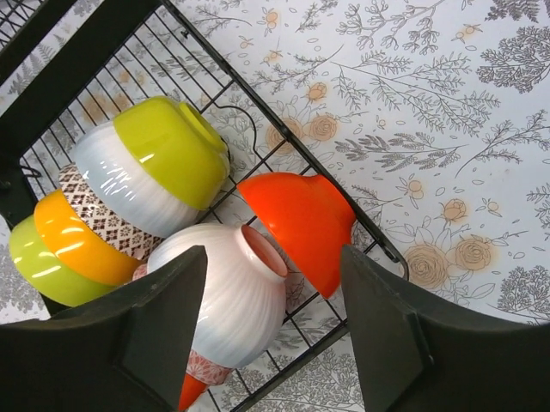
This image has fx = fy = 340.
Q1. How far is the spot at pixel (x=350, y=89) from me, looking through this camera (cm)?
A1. 33.1 cm

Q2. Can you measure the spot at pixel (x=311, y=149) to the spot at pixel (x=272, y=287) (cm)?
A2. 15.4 cm

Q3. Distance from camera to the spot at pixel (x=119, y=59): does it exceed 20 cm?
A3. yes

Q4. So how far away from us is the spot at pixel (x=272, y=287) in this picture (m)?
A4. 0.241 m

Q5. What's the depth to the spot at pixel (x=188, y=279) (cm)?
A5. 12.2 cm

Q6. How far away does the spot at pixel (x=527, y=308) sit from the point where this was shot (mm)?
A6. 265 mm

